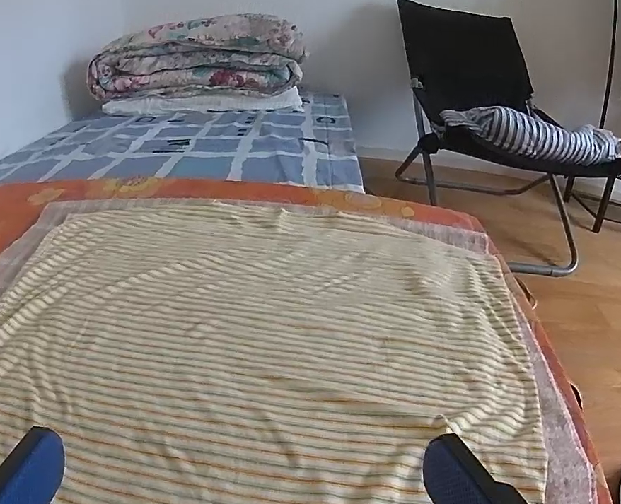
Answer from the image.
Q: What's the camera-distance offset of the point at [465, 124] beyond the point at [233, 363]?
A: ~72.2 cm
Q: For the point at [253, 92] and the point at [328, 328], whose distance to the camera is larger?
A: The point at [253, 92]
Q: Depth of the black chair seen at [471, 96] from the viewer?
A: ~149.2 cm
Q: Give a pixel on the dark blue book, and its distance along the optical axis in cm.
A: Not in frame
